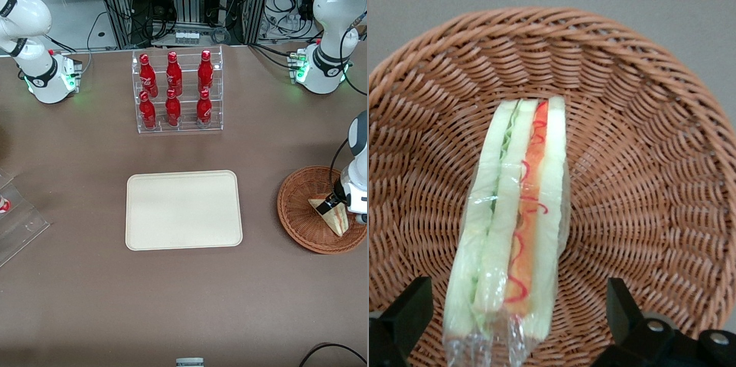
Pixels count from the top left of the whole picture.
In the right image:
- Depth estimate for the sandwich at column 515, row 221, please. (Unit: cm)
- 14.0 centimetres
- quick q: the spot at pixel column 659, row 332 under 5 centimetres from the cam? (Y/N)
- N
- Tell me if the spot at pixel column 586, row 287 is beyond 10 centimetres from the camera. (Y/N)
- Y
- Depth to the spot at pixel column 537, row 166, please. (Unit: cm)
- 15.6 centimetres
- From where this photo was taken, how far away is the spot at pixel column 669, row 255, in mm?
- 239 millimetres
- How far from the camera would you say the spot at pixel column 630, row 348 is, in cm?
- 9.0 centimetres
